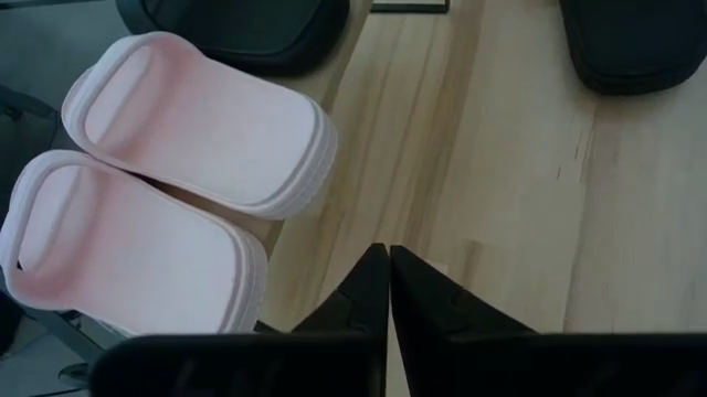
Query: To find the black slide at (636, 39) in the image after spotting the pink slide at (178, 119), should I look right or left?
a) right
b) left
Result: a)
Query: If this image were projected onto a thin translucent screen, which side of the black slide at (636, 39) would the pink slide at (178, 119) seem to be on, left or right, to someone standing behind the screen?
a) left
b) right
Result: b)
